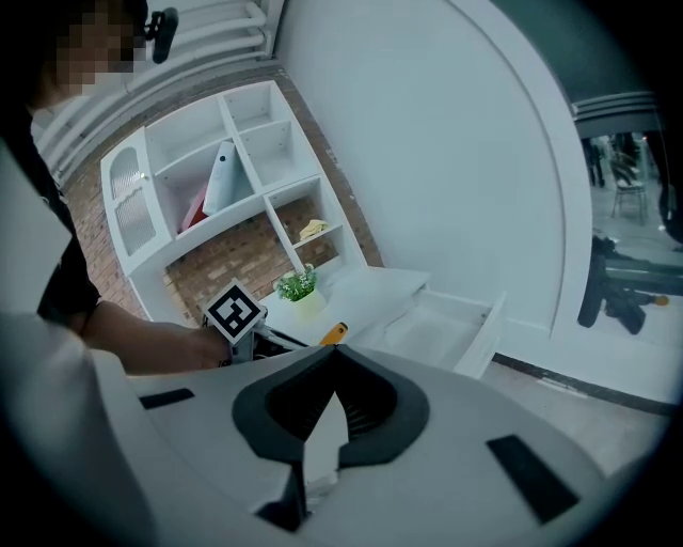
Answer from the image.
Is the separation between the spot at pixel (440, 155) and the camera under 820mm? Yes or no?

Yes

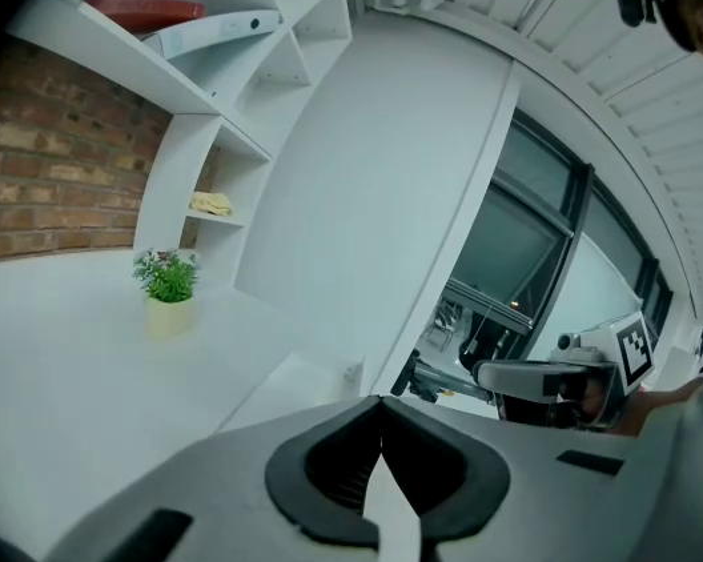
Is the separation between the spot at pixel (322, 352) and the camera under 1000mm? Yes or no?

Yes

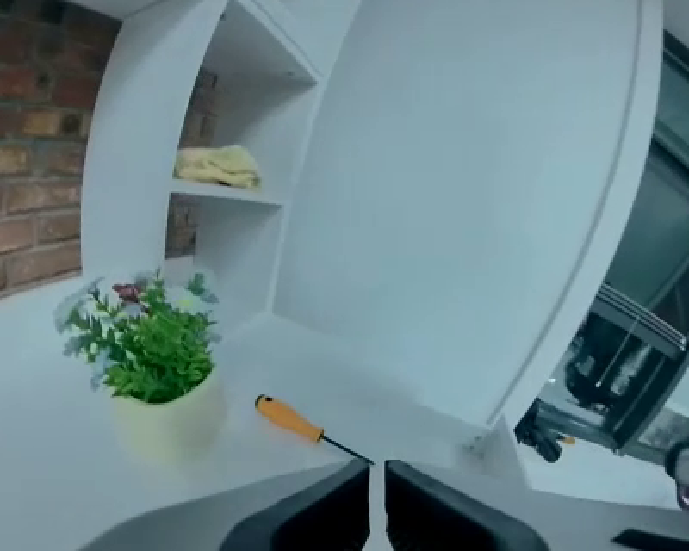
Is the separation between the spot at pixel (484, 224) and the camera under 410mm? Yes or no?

No

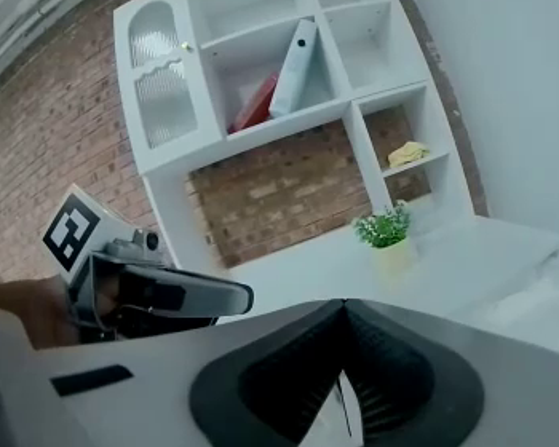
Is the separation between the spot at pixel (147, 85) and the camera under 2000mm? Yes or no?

Yes

